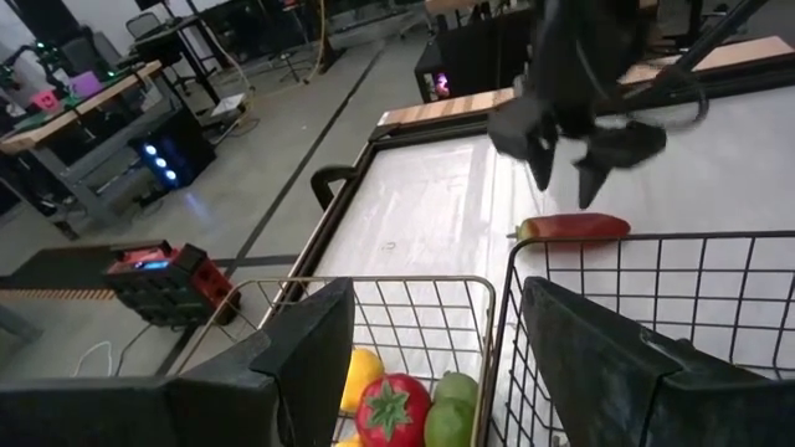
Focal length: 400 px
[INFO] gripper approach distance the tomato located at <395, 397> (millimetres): 173
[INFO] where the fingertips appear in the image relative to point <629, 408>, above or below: above
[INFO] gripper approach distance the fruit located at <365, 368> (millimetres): 230
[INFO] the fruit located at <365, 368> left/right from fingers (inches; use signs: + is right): -1.8
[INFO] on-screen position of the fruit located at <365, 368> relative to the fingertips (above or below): below
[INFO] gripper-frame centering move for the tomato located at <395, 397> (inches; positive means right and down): (-0.6, 7.7)
